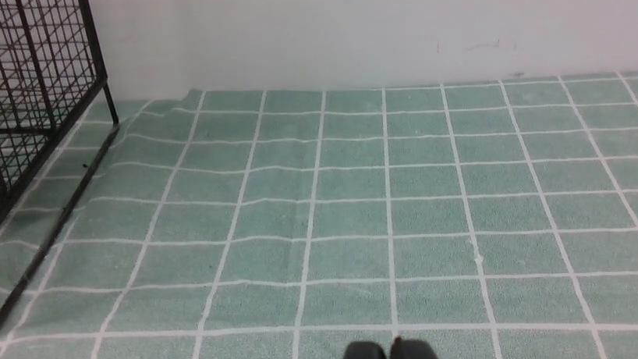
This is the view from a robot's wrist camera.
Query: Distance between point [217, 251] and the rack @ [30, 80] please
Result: 24.9 centimetres
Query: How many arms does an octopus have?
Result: An octopus has eight arms.
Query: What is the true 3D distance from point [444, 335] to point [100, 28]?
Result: 40.2 centimetres
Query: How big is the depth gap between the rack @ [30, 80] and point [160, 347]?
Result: 20.0 centimetres
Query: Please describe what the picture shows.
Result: A green surface marked with a grid of pale lines lies in front of a plain white wall, with a black wire mesh frame at the left and two dark tips at the bottom edge.
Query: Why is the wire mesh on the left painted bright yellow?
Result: The wire mesh on the left is black, not yellow.
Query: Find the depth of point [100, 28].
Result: 61.4 centimetres
